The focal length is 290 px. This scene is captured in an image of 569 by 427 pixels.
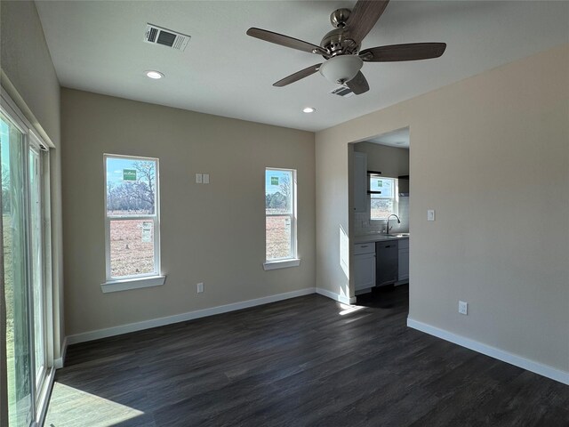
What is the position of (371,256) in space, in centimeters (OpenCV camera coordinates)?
(143, 71, 485)

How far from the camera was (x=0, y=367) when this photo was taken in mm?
1111

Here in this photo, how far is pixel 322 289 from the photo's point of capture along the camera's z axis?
489 cm

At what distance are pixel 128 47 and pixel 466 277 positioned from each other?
3719 millimetres

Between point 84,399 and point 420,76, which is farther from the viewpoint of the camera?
point 420,76

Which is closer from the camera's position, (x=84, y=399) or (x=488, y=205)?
(x=84, y=399)

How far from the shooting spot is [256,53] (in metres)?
2.42

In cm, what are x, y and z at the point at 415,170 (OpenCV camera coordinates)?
(155, -51, 348)

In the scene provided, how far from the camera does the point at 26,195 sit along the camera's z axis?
1951 millimetres

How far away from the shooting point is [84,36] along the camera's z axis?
2.16 m

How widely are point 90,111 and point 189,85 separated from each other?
1.17 meters

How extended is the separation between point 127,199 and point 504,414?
3.98m

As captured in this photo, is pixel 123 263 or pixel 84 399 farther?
pixel 123 263

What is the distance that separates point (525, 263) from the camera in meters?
2.58

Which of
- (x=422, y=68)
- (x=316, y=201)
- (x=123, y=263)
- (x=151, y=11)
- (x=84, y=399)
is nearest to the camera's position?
(x=151, y=11)

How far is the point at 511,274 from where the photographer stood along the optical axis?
8.76 ft

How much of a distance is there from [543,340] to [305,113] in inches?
134

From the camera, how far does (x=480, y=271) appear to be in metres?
2.89

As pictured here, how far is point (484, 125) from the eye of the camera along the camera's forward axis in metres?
2.85

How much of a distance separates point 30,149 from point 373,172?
16.5 ft

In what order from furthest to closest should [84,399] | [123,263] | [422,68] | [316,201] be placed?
1. [316,201]
2. [123,263]
3. [422,68]
4. [84,399]

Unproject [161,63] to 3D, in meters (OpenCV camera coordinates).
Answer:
(-1.07, -1.31, 2.57)

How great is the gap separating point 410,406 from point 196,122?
3.74m
